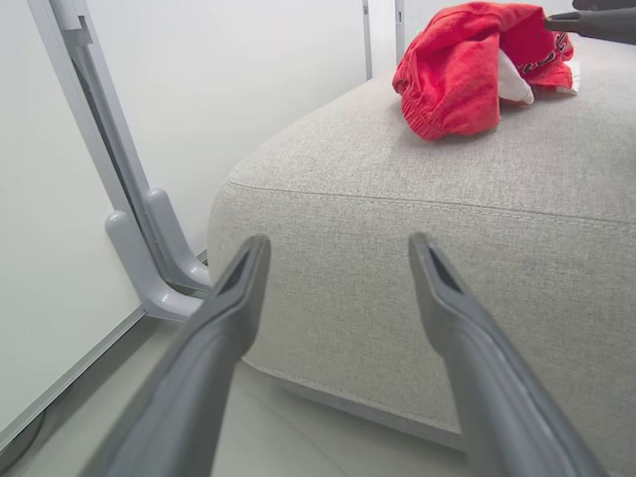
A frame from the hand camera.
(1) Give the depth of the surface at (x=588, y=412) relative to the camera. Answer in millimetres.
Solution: Depth: 247 millimeters.
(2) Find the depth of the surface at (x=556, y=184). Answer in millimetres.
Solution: The depth is 233 millimeters.
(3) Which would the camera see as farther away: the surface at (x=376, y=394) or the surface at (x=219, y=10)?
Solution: The surface at (x=219, y=10) lies farther out.
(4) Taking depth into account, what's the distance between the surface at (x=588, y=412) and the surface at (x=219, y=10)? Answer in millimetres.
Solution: About 811 millimeters apart.
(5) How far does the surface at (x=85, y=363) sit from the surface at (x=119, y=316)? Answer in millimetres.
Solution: ~79 millimeters
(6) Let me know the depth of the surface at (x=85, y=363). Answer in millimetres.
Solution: It's roughly 554 millimeters from the lens.
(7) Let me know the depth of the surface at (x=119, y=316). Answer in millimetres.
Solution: About 598 millimeters.
